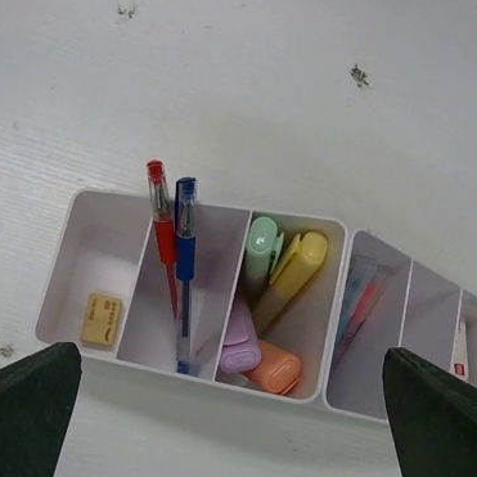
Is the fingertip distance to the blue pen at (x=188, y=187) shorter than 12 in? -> yes
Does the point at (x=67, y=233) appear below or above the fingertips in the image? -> above
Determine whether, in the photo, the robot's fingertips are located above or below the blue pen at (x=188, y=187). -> below
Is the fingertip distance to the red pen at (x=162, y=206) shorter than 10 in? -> yes
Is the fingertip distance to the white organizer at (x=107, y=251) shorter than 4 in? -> no
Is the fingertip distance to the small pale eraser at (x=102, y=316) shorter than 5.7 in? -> no
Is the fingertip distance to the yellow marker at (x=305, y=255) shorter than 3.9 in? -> no
